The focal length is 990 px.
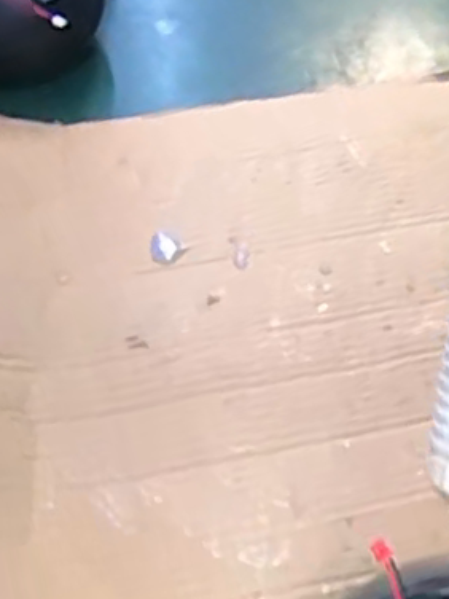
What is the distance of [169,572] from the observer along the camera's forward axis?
0.463m

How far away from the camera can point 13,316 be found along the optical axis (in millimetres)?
550

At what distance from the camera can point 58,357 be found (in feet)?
1.763

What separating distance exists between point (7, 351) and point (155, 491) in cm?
11.1

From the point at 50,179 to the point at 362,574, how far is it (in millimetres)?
302

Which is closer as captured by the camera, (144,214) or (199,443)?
(199,443)

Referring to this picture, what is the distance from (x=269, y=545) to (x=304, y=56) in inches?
14.57

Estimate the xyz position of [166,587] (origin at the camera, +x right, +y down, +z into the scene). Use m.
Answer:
(-0.025, 0.126, 0.458)

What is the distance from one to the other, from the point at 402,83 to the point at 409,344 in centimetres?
22.6

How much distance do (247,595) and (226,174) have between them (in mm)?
269

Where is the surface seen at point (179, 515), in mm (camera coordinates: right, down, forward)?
(-21, 101, 486)

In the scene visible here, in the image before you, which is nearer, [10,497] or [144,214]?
[10,497]

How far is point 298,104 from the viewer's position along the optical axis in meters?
0.668

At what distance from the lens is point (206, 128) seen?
653 mm

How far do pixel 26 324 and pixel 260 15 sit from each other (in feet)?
1.054

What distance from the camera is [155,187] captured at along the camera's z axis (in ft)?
2.024

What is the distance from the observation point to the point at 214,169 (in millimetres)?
629

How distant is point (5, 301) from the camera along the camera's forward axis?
0.553 m

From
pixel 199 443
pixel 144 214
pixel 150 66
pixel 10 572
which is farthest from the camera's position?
pixel 150 66

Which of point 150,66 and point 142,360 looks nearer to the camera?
point 142,360

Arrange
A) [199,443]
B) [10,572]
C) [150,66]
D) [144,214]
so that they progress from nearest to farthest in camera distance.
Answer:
[10,572], [199,443], [144,214], [150,66]

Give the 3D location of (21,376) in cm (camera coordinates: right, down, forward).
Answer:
(-10.5, 3.9, 52.6)

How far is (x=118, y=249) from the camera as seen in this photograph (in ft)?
1.917
